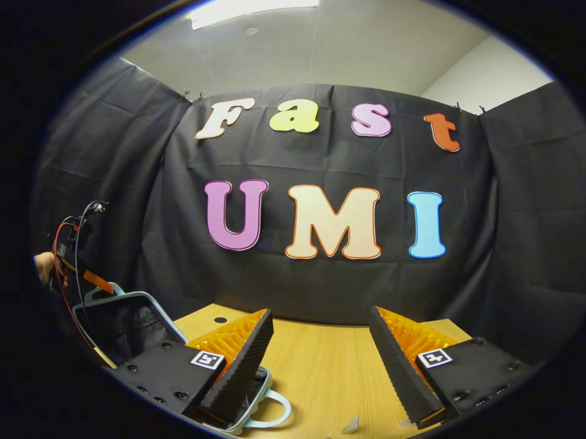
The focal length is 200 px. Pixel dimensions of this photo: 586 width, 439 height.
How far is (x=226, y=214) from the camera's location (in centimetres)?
79.3

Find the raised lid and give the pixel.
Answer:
(121, 329)

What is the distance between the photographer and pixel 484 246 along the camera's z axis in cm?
59.6

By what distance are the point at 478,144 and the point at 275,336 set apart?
4.781 feet

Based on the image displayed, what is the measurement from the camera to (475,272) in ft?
1.995

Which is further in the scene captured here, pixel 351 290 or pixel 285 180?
pixel 285 180

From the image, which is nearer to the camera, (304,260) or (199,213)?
(304,260)

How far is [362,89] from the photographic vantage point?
0.812m

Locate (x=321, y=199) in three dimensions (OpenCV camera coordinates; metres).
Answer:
(0.108, -0.090, 0.747)

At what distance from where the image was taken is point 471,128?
25.40 inches

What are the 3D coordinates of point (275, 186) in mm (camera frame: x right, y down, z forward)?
(-72, -148, 776)

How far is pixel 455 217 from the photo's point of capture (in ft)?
2.101

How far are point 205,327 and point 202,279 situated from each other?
272mm

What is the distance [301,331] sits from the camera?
0.644 m

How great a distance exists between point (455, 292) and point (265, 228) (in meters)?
0.930

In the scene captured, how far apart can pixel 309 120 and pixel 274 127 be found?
169 millimetres

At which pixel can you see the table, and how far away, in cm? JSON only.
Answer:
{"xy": [323, 366], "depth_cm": 42.2}

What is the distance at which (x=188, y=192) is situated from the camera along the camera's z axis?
0.839m
